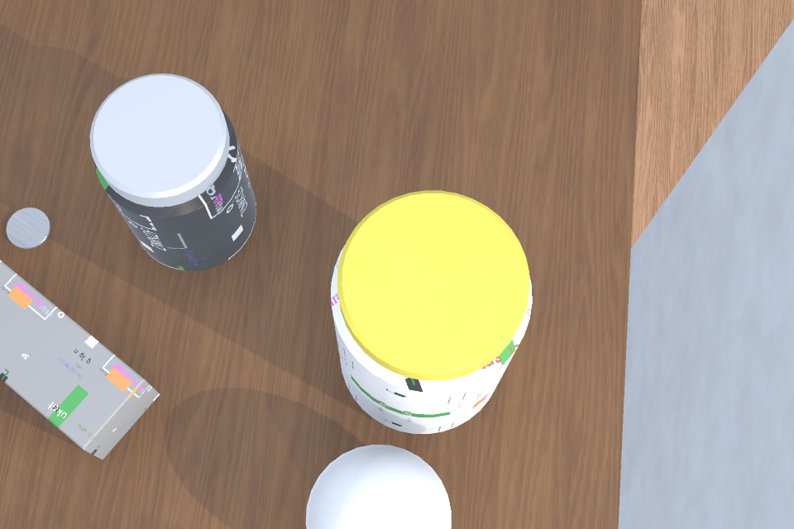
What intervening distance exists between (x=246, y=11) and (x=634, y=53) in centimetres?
22.0

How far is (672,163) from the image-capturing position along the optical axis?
161.7 cm

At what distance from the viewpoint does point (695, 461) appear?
1.003 m

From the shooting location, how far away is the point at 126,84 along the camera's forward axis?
483 mm

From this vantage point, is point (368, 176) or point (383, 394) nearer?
point (383, 394)

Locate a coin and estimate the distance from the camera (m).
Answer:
(28, 228), 0.573 m

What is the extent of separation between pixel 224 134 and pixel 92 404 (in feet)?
0.470

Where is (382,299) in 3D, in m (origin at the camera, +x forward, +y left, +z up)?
(0.425, 0.006, -0.014)

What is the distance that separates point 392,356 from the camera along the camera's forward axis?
0.418 metres

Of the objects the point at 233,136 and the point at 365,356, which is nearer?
the point at 365,356

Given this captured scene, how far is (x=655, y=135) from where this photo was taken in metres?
1.630

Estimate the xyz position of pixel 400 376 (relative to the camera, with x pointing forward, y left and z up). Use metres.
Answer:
(0.432, -0.001, -0.045)

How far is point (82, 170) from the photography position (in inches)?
23.03

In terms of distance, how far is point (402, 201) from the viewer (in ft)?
1.433

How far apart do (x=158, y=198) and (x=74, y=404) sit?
4.42 inches

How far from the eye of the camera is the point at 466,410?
50.0 cm

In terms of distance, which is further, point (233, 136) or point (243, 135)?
point (243, 135)

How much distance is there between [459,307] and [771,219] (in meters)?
0.518
